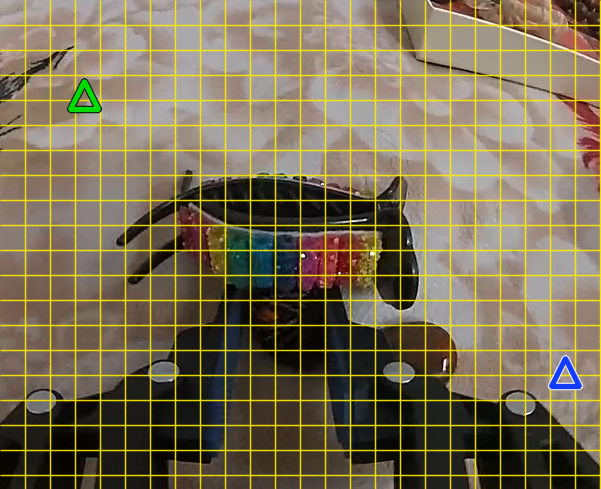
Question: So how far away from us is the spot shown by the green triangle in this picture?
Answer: The camera depth at the spot shown by the green triangle is 16.5 cm.

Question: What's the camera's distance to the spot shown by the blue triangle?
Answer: The picture puts the spot shown by the blue triangle at a depth of 12.2 cm.

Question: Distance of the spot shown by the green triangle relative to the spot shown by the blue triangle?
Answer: In the real scene, the spot shown by the blue triangle and the spot shown by the green triangle are separated by 23.8 cm, point to point.

